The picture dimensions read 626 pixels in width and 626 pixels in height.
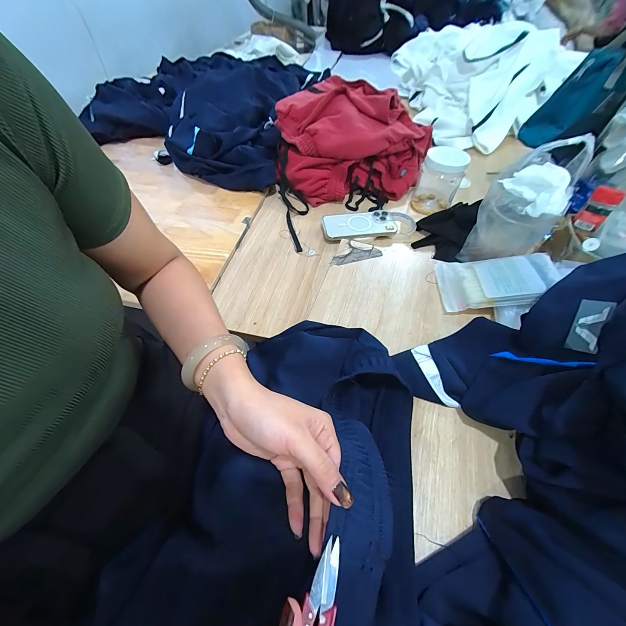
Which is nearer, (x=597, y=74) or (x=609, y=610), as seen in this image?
(x=609, y=610)

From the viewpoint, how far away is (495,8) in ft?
5.26

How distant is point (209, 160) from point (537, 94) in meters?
1.06

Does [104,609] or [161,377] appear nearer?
[104,609]

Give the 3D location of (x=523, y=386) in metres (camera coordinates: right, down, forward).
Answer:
(0.238, 0.084, 0.307)

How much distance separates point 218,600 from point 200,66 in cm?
133.4

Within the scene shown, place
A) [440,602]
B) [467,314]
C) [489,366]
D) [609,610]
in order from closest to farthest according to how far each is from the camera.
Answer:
[609,610]
[440,602]
[489,366]
[467,314]

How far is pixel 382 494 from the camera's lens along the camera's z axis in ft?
0.71

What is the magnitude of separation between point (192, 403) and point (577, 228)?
0.72m

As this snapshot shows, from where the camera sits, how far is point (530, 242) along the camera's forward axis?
45.4 cm

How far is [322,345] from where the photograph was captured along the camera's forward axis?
393mm

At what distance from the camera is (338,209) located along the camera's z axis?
0.68m

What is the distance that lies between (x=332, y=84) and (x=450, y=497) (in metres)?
0.98

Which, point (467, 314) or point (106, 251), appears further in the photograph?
point (467, 314)

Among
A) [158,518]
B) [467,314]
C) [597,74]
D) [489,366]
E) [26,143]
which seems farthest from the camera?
[597,74]

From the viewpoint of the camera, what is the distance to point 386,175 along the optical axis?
2.274 ft

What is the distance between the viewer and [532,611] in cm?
20.8

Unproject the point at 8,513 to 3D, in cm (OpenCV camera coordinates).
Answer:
(-23.6, 15.6, 21.1)

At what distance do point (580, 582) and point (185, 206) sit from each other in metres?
0.82

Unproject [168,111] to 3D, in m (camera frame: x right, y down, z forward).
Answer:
(-0.439, -0.612, 0.824)

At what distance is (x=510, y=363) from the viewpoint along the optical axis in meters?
0.33

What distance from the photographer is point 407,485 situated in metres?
0.29

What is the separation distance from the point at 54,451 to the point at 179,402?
13.0 centimetres
